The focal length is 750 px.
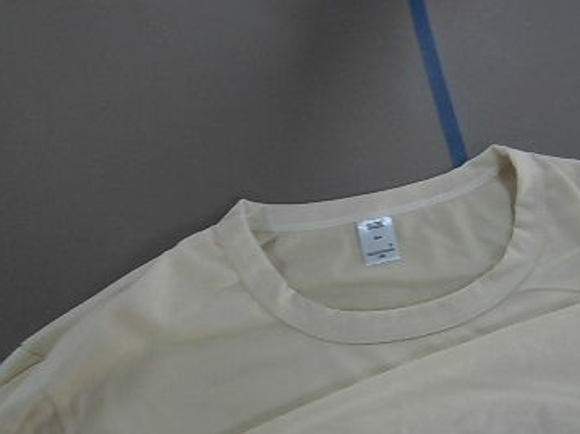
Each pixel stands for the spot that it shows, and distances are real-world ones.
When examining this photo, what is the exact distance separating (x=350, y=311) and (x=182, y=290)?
0.094 metres

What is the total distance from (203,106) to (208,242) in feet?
0.273

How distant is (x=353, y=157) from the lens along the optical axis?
1.458ft

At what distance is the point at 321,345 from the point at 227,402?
0.059 meters

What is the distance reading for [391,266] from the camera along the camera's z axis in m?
0.428

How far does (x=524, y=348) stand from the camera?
41.7cm

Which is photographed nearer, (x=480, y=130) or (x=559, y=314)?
(x=559, y=314)

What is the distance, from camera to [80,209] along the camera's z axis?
43.0 centimetres

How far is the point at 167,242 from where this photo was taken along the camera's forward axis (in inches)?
16.84

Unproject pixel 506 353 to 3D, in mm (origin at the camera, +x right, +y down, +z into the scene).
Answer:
(121, 77, 416)

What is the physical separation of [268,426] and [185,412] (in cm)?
4.5

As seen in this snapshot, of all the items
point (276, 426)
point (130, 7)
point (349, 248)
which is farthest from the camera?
point (130, 7)

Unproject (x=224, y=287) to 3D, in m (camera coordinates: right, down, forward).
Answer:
(-0.036, 0.039, 0.420)

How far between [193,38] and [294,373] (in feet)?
0.683

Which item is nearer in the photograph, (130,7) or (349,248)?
(349,248)

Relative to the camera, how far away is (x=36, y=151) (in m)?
0.438

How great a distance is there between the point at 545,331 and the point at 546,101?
0.142 metres

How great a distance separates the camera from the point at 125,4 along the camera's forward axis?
463 mm

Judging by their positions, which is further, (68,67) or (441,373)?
(68,67)

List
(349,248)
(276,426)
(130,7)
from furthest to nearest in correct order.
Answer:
(130,7), (349,248), (276,426)

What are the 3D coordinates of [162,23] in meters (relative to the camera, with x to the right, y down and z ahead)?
(-0.076, -0.116, 0.461)

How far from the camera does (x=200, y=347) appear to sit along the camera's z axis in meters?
0.412

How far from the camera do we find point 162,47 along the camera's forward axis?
1.500ft
